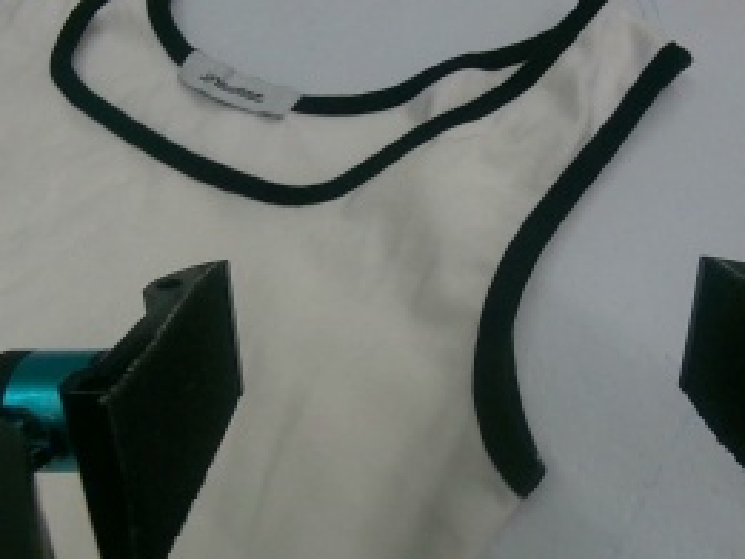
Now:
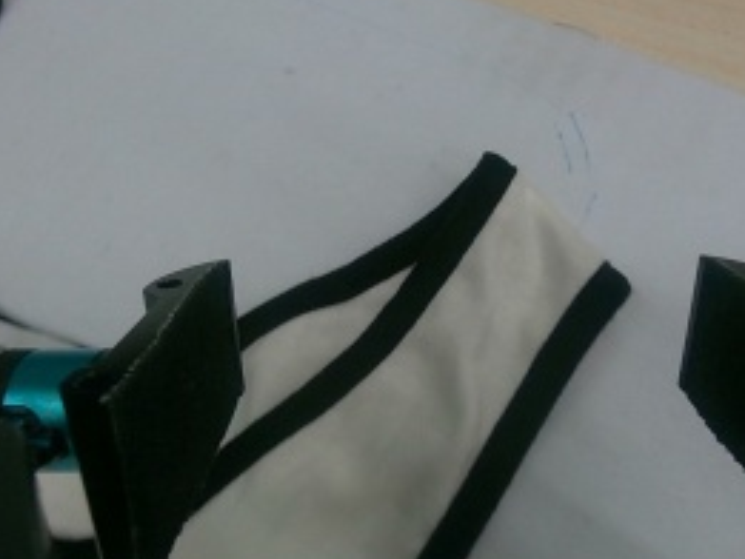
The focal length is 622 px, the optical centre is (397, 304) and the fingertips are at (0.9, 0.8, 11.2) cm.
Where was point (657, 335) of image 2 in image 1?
[700, 108]
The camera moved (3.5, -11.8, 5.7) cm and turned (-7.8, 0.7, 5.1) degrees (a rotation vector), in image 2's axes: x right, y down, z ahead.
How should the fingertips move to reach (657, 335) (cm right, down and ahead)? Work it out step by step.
Match in image 1: (700, 108)
Lens distortion: small
With the camera's turn undone = (700, 108) rotated by (7.8, -0.7, -5.1) degrees = (684, -16)
Parallax in y = -16 - 335 = -351 px
Pixels from centre = -16 - 304 = -320 px
Depth = (focal length * move down - pixels from centre * move ahead) / parallax = (622 * (-11.8) - (-320) * 5.7) / (-351) = (-7339.6 - (-1824)) / (-351) = -5515.6 / (-351) = 15.7 cm
Right of the camera = (x - centre x) * depth / focal length = (657 - 397) * 15.7 / 622 = 6.6 cm
Down from the camera = (y - centre y) * depth / focal length = (335 - 304) * 15.7 / 622 = 0.8 cm
From the fingertips = (right, down, depth) - fingertips = (6.6, 0.8, 15.7) - (0.9, 0.8, 11.2) = (5.7, 0.0, 4.5) cm
Is that point where the fingertips would close? no
